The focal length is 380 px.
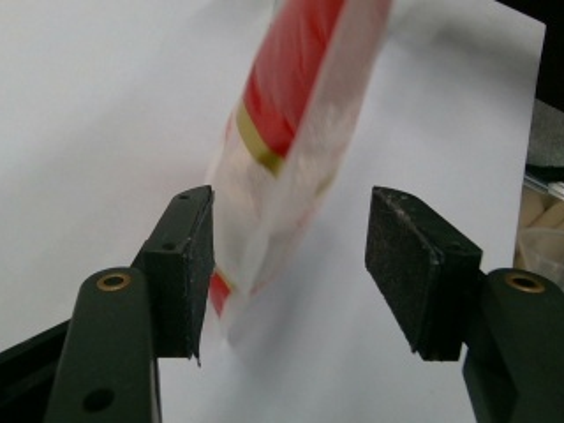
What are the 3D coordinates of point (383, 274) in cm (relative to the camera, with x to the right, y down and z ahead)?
(2.5, 1.6, 9.9)

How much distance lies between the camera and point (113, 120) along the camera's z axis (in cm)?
24.8

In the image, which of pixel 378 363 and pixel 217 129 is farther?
pixel 217 129

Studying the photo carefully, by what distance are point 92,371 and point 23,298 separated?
167mm

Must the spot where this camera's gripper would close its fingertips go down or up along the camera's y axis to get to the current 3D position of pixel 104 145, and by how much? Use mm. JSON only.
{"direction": "up", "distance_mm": 44}

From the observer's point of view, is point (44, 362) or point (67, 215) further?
point (67, 215)

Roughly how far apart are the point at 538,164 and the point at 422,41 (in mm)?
1119

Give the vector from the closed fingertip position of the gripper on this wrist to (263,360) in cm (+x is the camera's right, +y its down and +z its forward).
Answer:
(-1.1, 7.5, 8.4)

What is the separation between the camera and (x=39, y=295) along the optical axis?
183 mm

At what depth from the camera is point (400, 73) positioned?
13.68 inches

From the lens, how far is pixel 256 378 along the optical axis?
0.626 ft

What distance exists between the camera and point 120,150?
23.7cm

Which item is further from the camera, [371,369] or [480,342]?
[371,369]

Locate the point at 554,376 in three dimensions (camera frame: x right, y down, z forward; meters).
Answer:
(0.036, 0.022, 0.053)

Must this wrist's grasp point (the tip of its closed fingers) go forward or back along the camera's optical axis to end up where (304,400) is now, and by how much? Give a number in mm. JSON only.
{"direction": "forward", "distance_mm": 80}

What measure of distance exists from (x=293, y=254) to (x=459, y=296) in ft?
0.520

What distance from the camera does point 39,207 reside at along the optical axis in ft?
0.673

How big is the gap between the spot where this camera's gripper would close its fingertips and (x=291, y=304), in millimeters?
116

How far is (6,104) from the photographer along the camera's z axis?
0.232 metres

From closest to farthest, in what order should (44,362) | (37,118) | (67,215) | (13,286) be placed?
(44,362) → (13,286) → (67,215) → (37,118)

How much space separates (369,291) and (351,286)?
0.011 metres

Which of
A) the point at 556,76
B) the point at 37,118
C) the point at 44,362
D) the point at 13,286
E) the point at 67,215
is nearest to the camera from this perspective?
the point at 44,362

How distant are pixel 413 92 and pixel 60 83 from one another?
0.279 metres

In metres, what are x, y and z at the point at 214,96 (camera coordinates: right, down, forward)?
(-0.051, -0.086, 0.281)

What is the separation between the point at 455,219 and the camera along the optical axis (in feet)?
0.918

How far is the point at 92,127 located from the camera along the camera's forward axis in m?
0.240

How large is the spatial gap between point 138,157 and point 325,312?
0.489ft
